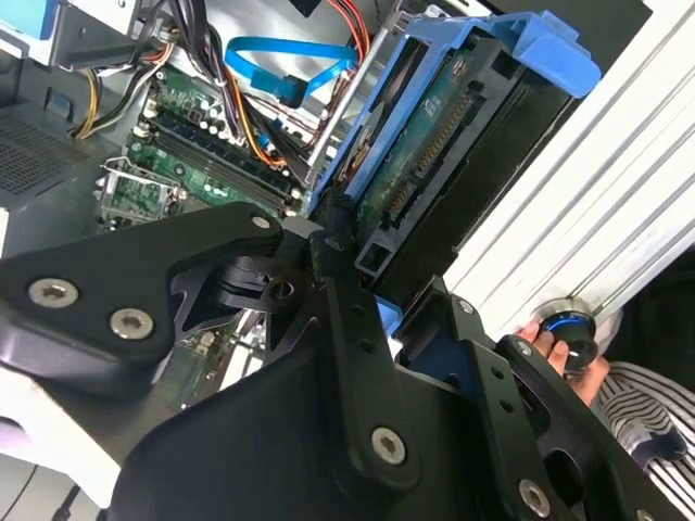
Input: From point [361, 204], how far is point [90, 452], in centimetres? Tell me briefly.
Output: Approximately 10.8 centimeters.
Input: How far is point [90, 452] from where the picture was taken, in centimetres? Tell me briefly.
Output: Approximately 6.1 centimeters.
Input: What's the depth of point [361, 204] in this frame, in centimetres? Answer in a sentence.
Output: I'd say 14.9 centimeters.
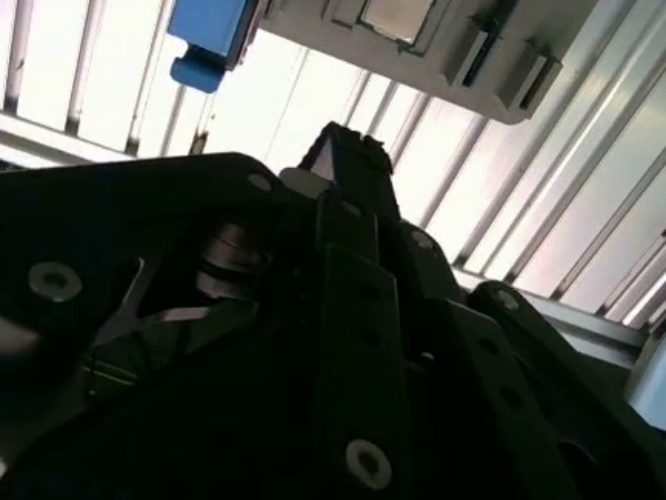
Input: From point [189, 385], how far is point [154, 91], in centimetres? Tell me briefly.
Output: Approximately 33.0 centimeters.
Input: How far is point [168, 431] from where the picture was taken, in centimetres? Tell me briefly.
Output: Approximately 6.7 centimeters.
Input: What's the depth of point [88, 154] in this frame, in centimetres? Answer in a sentence.
Output: I'd say 39.4 centimeters.
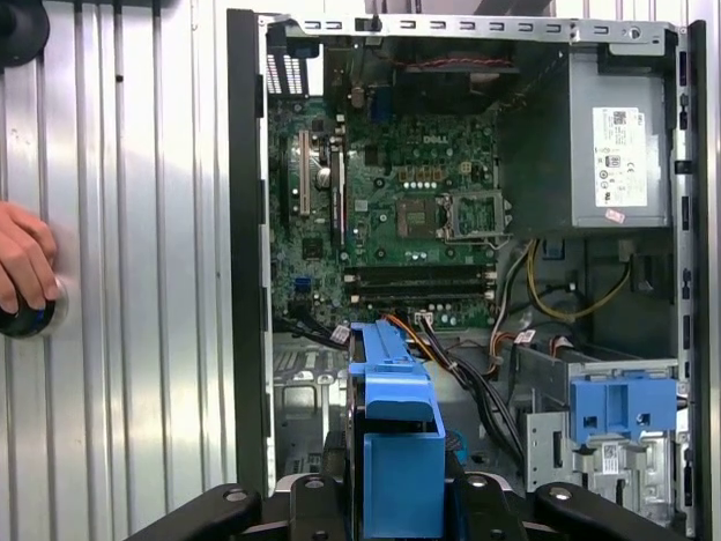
Input: From point [447, 275], how far is point [417, 513], in centimetres? Tell me briefly.
Output: Approximately 38.1 centimeters.
Input: How far is point [580, 472] from where the picture was taken, in centimetres? Tell me briefly.
Output: Approximately 35.0 centimeters.
Input: What's the depth of point [96, 471] in this frame, in centimetres? Answer in a sentence.
Output: I'd say 47.8 centimeters.
